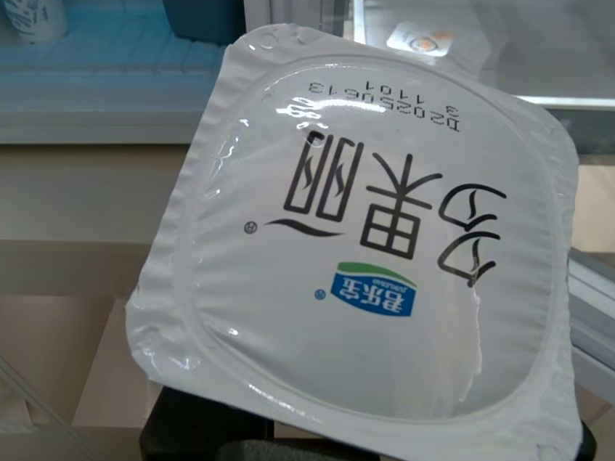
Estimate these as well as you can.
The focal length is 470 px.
**Question:** Camera-to-point at 123,128 range? Use m.
**Answer:** 0.451 meters

**Question:** Tell me which of the point at 92,377 and the point at 67,157 is more distant from the lens.
**Answer:** the point at 92,377

**Question:** What is the depth value of the point at 106,448? Use m.
**Answer:** 0.864 meters

**Question:** Please determine how far apart the point at 106,448 and the point at 92,377 are. Use m.
**Answer:** 0.152 meters

